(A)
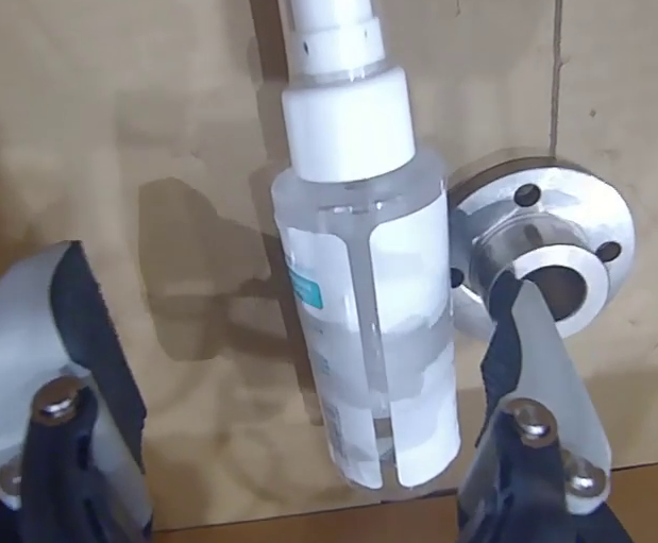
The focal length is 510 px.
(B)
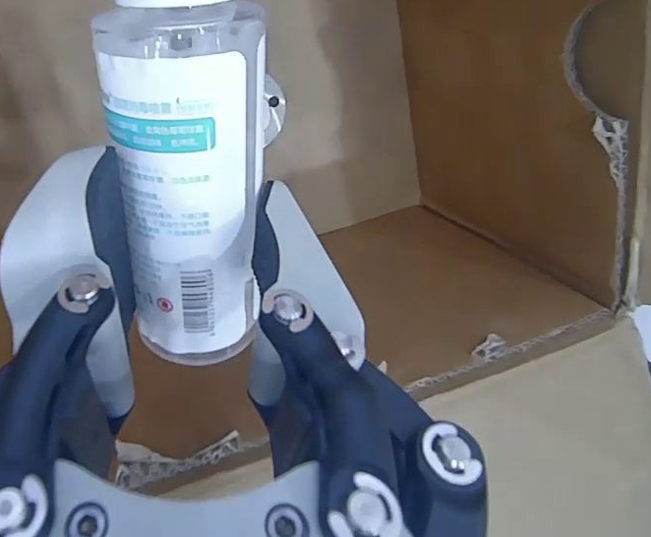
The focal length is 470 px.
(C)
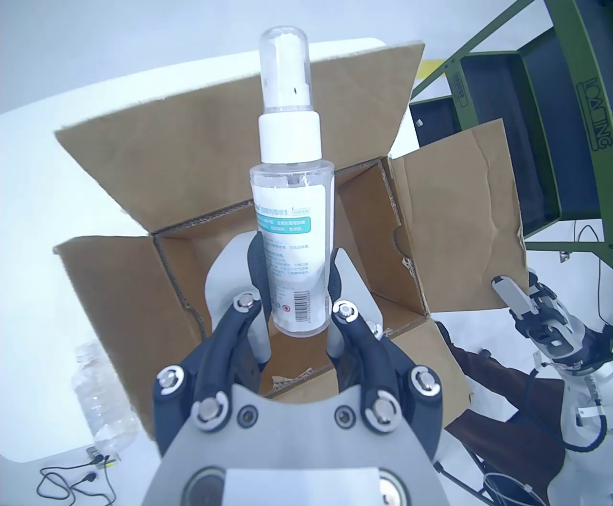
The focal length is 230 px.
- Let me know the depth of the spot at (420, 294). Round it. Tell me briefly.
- That's 13 inches.
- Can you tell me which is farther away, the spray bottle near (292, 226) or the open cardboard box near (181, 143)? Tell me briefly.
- The open cardboard box, it's more distant.
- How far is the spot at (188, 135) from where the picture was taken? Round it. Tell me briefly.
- Roughly 7 inches.
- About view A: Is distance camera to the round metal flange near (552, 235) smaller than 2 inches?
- No
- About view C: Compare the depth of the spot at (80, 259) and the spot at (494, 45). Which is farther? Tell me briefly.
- The spot at (494, 45), it's more distant.
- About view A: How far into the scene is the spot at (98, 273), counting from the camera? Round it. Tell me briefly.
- 6 inches, roughly.
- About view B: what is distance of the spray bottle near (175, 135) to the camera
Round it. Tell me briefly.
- 4 inches.
